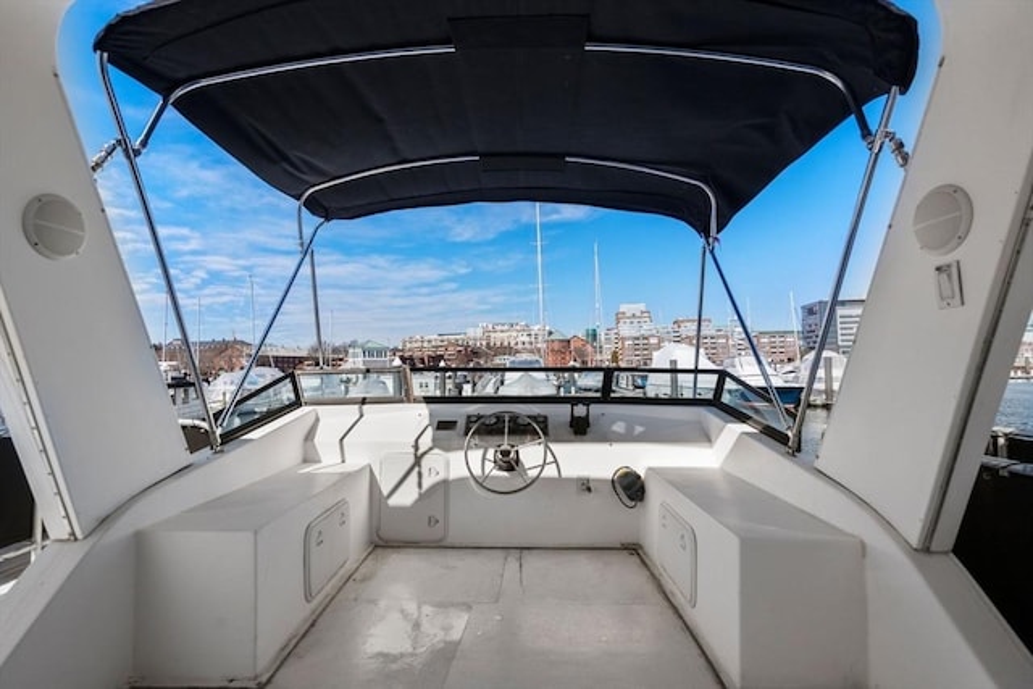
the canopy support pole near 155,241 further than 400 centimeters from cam nope
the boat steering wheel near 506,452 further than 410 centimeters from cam nope
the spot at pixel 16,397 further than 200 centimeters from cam nope
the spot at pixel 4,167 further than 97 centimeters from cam yep
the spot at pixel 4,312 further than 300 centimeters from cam nope
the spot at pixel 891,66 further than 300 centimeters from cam nope
